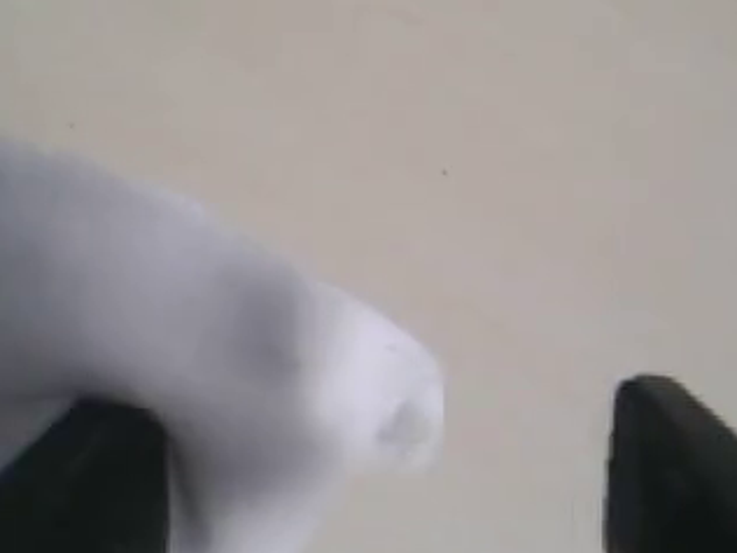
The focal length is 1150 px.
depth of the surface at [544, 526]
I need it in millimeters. 277 mm
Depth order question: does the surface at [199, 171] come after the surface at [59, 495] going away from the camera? Yep
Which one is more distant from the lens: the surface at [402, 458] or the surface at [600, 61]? The surface at [600, 61]
